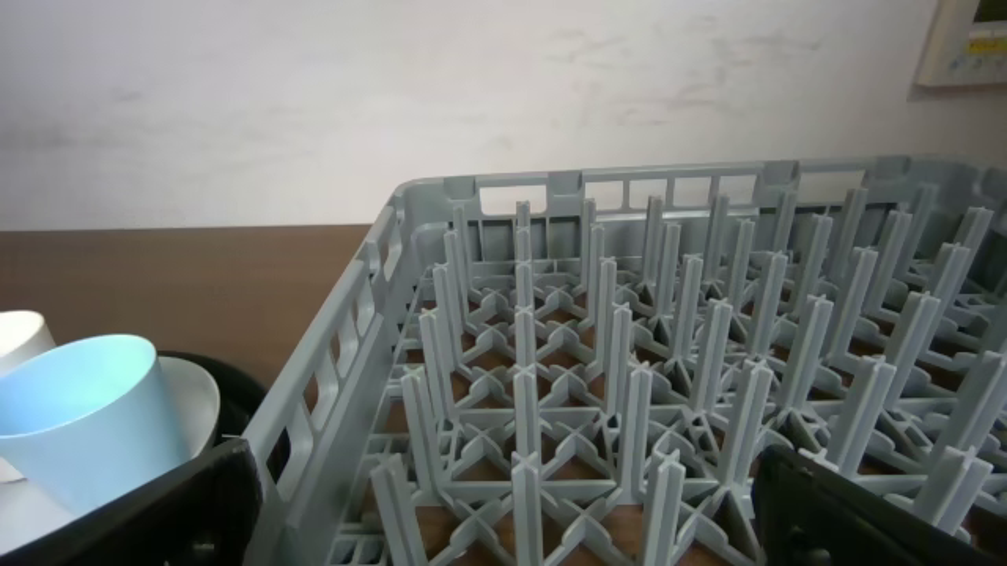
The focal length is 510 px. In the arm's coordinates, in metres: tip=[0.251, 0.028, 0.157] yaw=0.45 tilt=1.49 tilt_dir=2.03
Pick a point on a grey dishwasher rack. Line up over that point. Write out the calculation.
Grey dishwasher rack: pixel (472, 195)
Spot straight below the gripper: below the image
Offset right in the image: about -0.033 m
Offset up in the image: about 0.384 m
Image right, in the arm's axes = (cos(yaw), sin(yaw)) = (cos(0.45), sin(0.45)) = (0.900, 0.435)
Image up, in the arm's axes = (-sin(yaw), cos(yaw)) = (-0.435, 0.900)
Move = offset right * image right + offset up * image up = -0.033 * (0.900, 0.435) + 0.384 * (-0.435, 0.900) = (-0.197, 0.331) m
Target = tip + move = (0.251, 0.028) + (-0.197, 0.331) = (0.054, 0.359) m
Distance to move = sqrt((-0.197)^2 + 0.331^2) = 0.385 m
Lined up before the move (within 0.02 m)? 0.385 >= 0.02, so no
